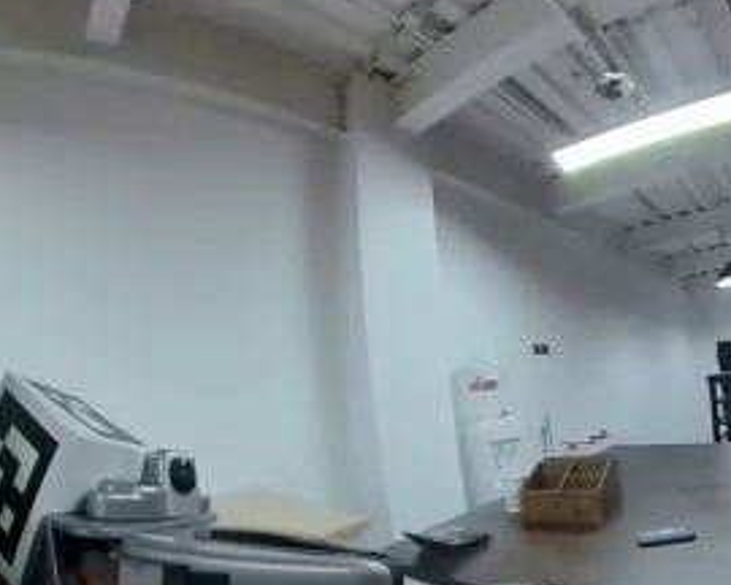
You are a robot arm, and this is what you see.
the point at 721,545 to the point at 578,283 straight line (m)	3.49
the point at 393,415 camera distance (m)	1.98
closest to lens, the point at 702,431 or the point at 423,480	point at 423,480
